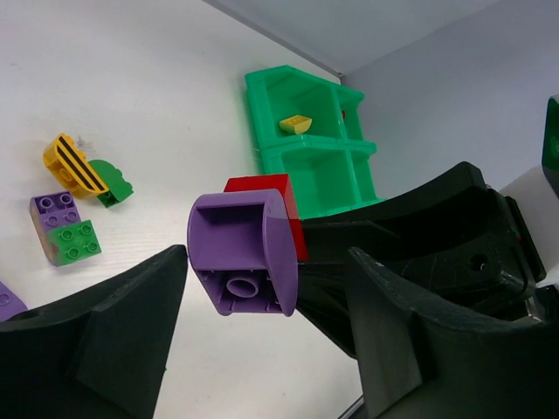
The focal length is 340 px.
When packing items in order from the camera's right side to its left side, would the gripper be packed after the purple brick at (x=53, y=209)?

no

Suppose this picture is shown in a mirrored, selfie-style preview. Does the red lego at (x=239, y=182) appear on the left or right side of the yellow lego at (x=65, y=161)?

left

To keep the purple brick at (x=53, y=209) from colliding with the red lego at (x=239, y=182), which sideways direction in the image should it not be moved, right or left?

right

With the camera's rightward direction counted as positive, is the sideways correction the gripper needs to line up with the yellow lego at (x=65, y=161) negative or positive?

negative

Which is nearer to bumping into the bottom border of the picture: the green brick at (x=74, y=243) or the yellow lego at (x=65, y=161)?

the green brick

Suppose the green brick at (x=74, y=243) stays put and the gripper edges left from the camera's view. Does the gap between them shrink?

yes

